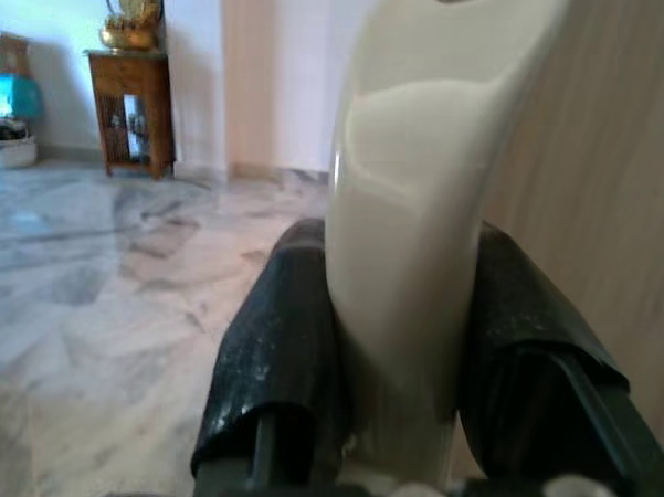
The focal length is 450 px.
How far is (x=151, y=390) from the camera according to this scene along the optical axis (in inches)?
41.24

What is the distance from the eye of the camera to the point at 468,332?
6.3cm

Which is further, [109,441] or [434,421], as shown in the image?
[109,441]

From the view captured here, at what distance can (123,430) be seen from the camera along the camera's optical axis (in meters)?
0.94

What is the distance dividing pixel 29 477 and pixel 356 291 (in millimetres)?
1063

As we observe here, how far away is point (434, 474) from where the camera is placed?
7.5 cm

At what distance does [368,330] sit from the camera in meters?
0.06

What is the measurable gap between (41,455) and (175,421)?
24.9cm

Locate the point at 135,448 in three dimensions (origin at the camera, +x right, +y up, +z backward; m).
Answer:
(-0.396, -0.404, -0.903)

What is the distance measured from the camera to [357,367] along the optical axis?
0.211 ft

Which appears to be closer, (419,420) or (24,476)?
(419,420)

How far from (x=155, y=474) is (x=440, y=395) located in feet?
3.15

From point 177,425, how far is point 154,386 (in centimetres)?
14.7

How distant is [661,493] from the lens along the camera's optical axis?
84 mm

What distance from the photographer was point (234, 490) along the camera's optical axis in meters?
0.07

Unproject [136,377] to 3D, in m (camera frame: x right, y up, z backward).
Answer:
(-0.473, -0.312, -1.082)

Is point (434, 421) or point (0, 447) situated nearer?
point (434, 421)

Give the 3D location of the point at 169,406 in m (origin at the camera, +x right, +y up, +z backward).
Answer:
(-0.363, -0.355, -1.002)

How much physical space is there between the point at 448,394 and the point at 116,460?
1005 millimetres

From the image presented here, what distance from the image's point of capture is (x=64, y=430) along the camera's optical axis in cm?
93.6
